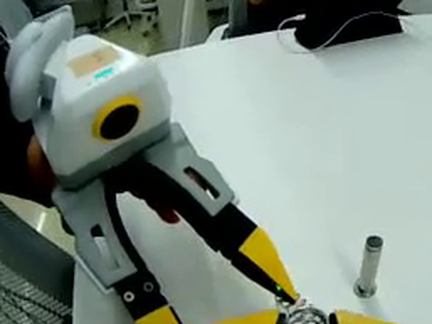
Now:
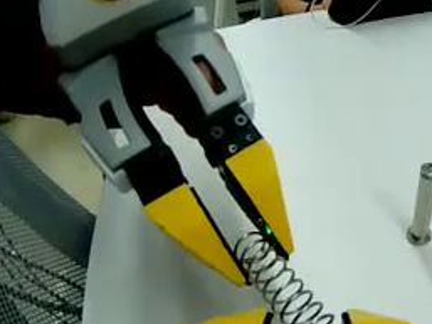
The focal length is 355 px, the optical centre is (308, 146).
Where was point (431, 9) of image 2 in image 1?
[397, 31]
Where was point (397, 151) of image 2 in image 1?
[351, 200]
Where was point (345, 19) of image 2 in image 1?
[311, 43]
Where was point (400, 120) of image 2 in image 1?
[356, 164]
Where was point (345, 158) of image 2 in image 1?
[302, 207]
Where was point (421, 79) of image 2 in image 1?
[380, 117]
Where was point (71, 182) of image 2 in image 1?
hidden
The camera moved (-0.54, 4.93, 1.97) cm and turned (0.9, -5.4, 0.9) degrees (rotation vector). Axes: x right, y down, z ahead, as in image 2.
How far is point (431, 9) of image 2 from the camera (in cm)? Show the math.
In image 1: (397, 31)
Lens distortion: too large to triangulate
Estimated depth ≈ 67.0 cm
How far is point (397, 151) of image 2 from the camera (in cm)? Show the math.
In image 1: (351, 200)
Lens distortion: small
Corrected for the turn = (351, 200) rotated by (-0.9, 5.4, -0.9) degrees = (387, 206)
Disparity in y = 206 − 151 = 55 px
Pixels from centre = 206 − 146 = 60 px
Depth = (focal length × move down − pixels from centre × move ahead) ÷ disparity = (355 × 4.93 − 60 × 1.97) ÷ 55 = (1750.15 − 118.2) ÷ 55 = 1631.95 ÷ 55 = 29.7 cm
